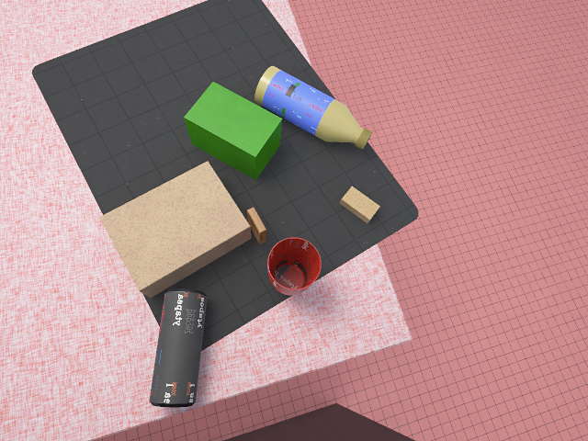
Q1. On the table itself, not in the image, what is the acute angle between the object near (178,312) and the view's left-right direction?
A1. 88°

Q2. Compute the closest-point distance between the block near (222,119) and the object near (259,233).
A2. 0.065 m

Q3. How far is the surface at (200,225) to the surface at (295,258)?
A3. 0.133 m

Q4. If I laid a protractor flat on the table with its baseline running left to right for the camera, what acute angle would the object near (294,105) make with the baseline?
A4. 31°

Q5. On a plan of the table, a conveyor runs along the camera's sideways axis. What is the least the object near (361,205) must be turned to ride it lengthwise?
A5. 38°

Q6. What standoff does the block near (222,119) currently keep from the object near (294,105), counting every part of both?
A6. 0.032 m

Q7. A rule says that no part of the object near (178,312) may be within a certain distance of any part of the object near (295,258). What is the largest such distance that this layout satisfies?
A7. 0.084 m

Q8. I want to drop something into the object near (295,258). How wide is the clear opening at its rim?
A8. 0.061 m

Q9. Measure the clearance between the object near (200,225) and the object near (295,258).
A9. 0.050 m

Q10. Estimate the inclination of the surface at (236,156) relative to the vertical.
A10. 0°

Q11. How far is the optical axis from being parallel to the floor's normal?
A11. 20°

